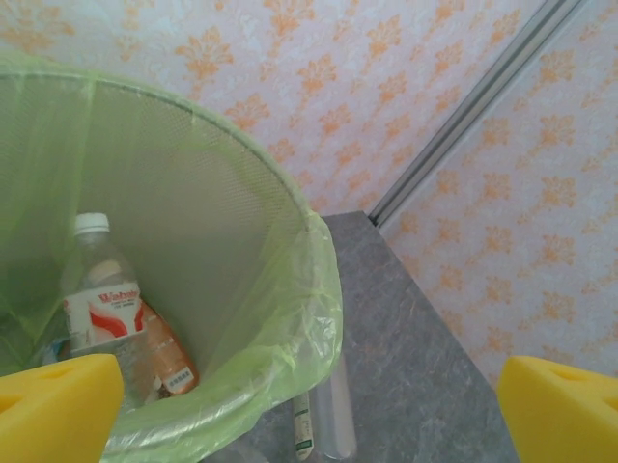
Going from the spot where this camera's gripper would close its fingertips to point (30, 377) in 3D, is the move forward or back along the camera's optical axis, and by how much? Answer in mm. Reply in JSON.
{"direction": "back", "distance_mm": 18}

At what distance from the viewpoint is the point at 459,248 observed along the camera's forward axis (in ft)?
2.395

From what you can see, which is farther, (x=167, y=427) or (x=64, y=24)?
(x=64, y=24)

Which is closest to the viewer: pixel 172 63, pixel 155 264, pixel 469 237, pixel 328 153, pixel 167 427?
pixel 167 427

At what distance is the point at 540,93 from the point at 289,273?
1.837 ft

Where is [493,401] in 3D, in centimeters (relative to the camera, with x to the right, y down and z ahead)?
(32.0, 28.6, 63.5)

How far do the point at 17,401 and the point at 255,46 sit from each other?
38.3 centimetres

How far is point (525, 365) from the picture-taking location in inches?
3.33

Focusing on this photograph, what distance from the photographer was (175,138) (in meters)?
0.317

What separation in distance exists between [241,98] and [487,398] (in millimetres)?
609

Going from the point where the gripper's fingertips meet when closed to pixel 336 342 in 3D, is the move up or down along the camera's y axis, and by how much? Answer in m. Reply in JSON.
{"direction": "down", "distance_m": 0.033}

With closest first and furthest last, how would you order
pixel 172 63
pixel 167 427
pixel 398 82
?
pixel 167 427
pixel 172 63
pixel 398 82

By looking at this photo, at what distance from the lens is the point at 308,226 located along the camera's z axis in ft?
0.903

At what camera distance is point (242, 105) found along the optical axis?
43.5 centimetres

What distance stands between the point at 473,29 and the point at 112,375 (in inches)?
23.81

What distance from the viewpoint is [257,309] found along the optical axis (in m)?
0.297

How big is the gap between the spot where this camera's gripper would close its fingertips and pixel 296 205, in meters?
0.204

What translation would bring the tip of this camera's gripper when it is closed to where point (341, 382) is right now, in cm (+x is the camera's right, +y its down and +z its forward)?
(4.4, 14.7, 36.5)

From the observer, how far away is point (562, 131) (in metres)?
0.574

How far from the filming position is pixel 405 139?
67.1cm

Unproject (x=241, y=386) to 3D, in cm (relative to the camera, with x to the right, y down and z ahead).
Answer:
(-3.0, 7.4, 18.1)

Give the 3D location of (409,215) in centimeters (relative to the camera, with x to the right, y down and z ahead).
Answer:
(22.5, -3.6, 81.1)

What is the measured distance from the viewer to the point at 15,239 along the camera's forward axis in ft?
1.034

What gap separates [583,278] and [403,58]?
1.402ft

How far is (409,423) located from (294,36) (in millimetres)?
524

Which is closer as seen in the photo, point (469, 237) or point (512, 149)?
point (512, 149)

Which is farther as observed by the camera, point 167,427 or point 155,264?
point 155,264
